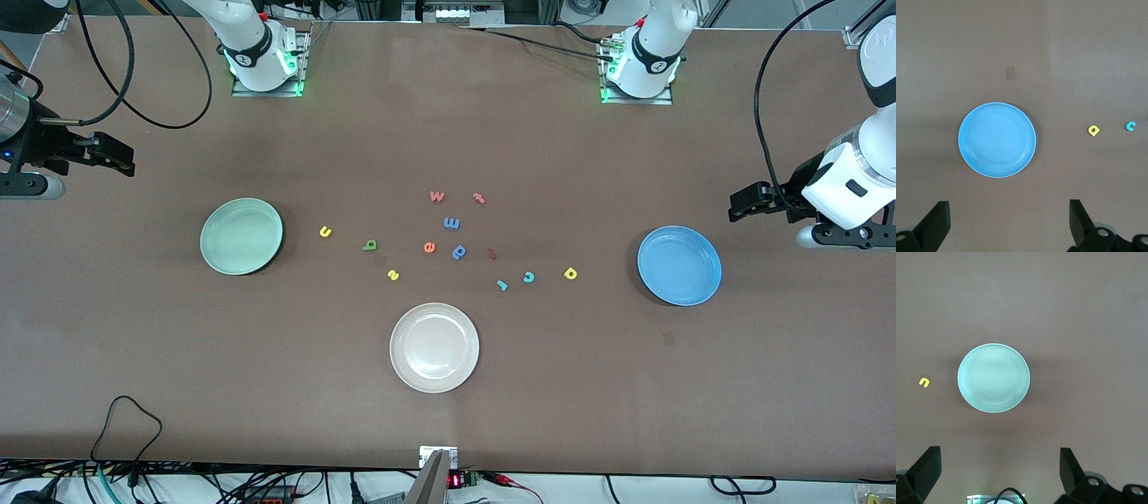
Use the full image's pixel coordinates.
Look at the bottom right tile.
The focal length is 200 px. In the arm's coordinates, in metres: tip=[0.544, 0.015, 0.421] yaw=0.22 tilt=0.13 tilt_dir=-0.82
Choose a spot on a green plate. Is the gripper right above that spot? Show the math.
Green plate: at (994, 378)
Going straight down, the gripper lands at: (1000, 366)
Offset right in the image ≈ -0.018 m
Offset up in the image ≈ -0.037 m
Image right, in the arm's axes = (cos(yaw), sin(yaw)) = (cos(0.22), sin(0.22)) = (0.976, 0.218)
Image up, in the arm's axes = (-sin(yaw), cos(yaw)) = (-0.218, 0.976)
Move = offset right * image right + offset up * image up = -0.018 * (0.976, 0.218) + (-0.037) * (-0.218, 0.976) = (-0.010, -0.040) m
Target = tip + move = (0.544, 0.015) + (-0.010, -0.040) = (0.534, -0.025) m
Length of the move = sqrt((-0.010)^2 + (-0.040)^2) = 0.041 m
Lined up (within 0.02 m)? 0.041 >= 0.02, so no
